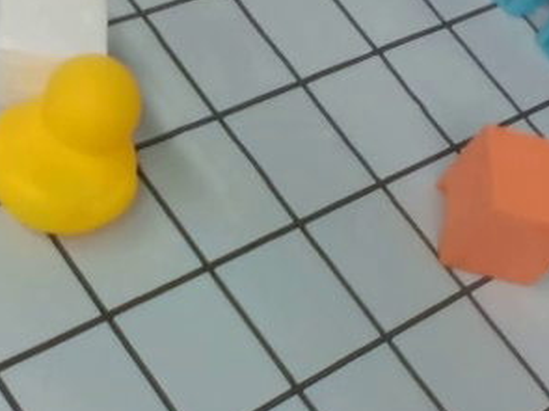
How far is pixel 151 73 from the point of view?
1.281ft

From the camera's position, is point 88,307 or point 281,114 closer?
point 88,307

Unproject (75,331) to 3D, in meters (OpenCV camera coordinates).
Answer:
(-0.058, 0.037, 0.325)

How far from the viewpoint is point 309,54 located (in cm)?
42.2

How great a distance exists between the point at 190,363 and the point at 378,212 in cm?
9.6

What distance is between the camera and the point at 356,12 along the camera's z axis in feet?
1.45

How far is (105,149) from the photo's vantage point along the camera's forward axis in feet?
1.09

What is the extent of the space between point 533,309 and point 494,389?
0.124 feet

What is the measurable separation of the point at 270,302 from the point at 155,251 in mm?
40

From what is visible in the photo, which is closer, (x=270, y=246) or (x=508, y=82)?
(x=270, y=246)

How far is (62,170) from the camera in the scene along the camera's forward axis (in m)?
0.33

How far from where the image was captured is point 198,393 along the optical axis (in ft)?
1.08

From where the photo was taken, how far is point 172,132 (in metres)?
0.38

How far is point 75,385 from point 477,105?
20.2 cm

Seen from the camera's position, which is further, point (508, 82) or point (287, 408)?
point (508, 82)

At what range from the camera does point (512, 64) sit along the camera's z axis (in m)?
0.46

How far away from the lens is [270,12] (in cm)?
42.7

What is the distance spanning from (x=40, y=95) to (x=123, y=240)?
0.05m

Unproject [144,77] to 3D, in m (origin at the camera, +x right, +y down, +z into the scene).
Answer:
(-0.045, -0.044, 0.388)

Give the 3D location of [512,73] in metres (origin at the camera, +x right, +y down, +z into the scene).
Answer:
(0.092, -0.051, 0.456)

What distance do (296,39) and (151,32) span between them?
5.6 cm
